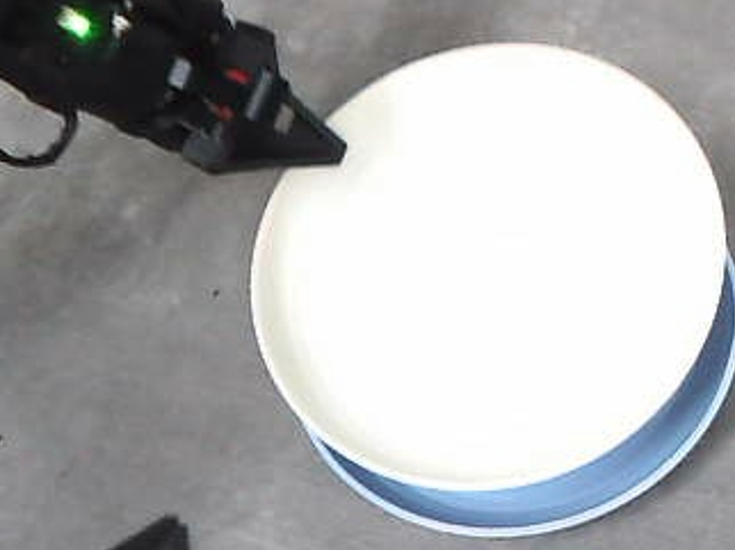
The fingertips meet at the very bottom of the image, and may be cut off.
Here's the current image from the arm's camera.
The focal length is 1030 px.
sideways offset of the blue plate at pixel (628, 475) from fingertips (mm) ... 61 to the right
measured fingertip distance to the white plate at pixel (485, 261) (mm) ... 312
end effector approach distance the blue plate at pixel (628, 475) (mm) ... 251
